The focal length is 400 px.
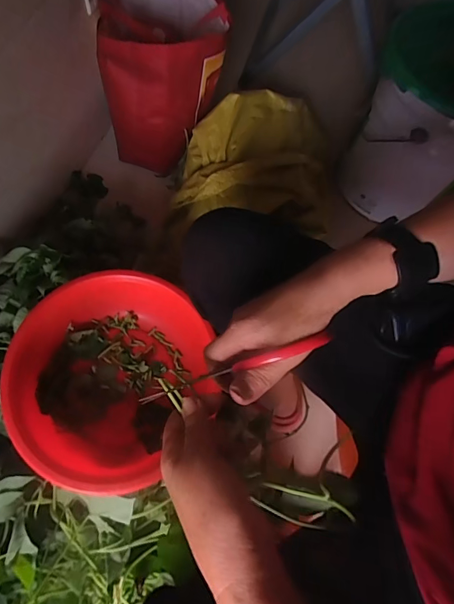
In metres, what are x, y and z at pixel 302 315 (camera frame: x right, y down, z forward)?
(0.062, 0.009, 0.348)

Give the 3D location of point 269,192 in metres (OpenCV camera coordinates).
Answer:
(0.093, -0.250, 0.885)

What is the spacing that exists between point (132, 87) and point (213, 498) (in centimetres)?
86.3

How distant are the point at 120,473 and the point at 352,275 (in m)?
0.374

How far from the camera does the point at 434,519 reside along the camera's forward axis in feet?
1.219

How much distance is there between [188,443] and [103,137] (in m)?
1.045

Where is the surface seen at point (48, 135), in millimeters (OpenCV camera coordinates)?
(-425, -399, 859)

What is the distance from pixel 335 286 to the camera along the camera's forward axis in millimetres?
356

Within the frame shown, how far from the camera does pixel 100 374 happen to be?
622mm

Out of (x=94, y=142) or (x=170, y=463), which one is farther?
(x=94, y=142)

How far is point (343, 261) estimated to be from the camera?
1.183 ft

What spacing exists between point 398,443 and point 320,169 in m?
0.718

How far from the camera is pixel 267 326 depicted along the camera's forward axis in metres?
0.352

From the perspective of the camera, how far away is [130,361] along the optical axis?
25.17 inches

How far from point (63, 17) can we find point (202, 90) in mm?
348

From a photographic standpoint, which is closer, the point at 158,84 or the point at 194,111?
the point at 158,84

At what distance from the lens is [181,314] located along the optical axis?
23.99 inches

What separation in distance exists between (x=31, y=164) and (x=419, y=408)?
34.10 inches

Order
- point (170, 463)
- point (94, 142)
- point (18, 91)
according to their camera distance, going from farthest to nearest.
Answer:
point (94, 142)
point (18, 91)
point (170, 463)

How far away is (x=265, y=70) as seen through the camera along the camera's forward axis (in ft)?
4.480

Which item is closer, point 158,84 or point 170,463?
point 170,463

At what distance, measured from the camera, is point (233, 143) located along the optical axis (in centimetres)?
94.2

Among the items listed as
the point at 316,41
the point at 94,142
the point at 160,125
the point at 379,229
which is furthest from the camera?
the point at 316,41
